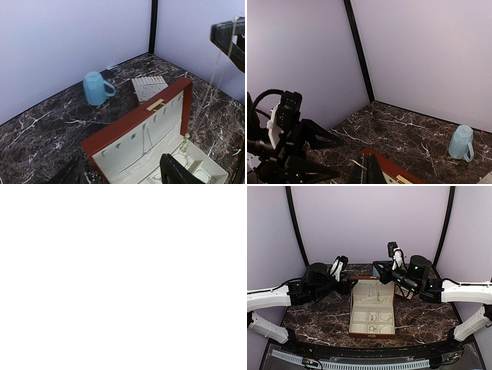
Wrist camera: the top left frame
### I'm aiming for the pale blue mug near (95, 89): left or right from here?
Hmm, left.

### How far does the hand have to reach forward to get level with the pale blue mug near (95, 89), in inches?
The pale blue mug near (95, 89) is 13.8 in ahead.

